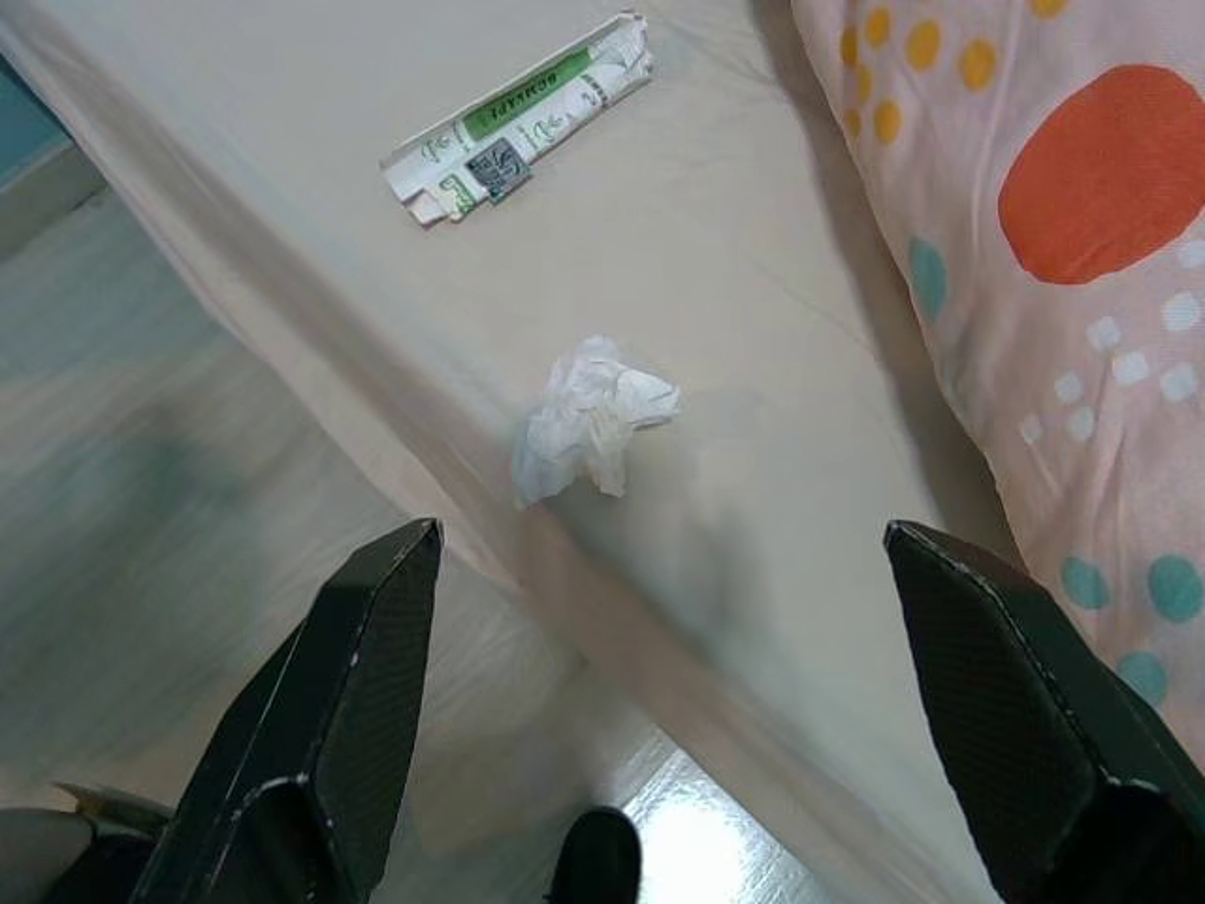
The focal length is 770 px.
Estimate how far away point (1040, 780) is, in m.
0.073
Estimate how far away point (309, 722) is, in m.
0.070
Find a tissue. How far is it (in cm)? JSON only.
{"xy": [590, 419], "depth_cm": 30.6}
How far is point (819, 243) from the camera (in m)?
0.349
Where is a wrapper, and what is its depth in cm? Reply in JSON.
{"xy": [524, 119], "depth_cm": 37.4}
